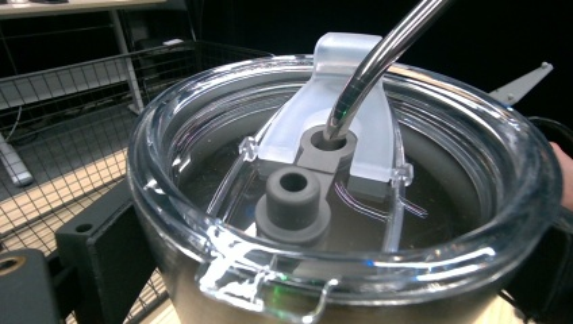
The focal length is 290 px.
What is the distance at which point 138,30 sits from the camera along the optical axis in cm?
235.6

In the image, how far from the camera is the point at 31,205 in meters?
0.360

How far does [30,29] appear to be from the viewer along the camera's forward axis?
1.594m

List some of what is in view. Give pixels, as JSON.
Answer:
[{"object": "clear lid", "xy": [338, 203]}, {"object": "bent metal straw", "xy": [385, 54]}]

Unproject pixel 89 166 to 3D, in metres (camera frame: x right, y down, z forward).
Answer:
(-0.295, 0.007, 0.436)

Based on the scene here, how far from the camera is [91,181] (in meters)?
0.407

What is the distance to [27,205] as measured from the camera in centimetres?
36.1

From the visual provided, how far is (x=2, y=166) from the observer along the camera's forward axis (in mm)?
1519

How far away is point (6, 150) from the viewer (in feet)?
5.037

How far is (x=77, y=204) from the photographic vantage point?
14.42 inches

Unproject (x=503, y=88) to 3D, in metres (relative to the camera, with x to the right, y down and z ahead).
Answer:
(0.256, -0.087, 0.343)
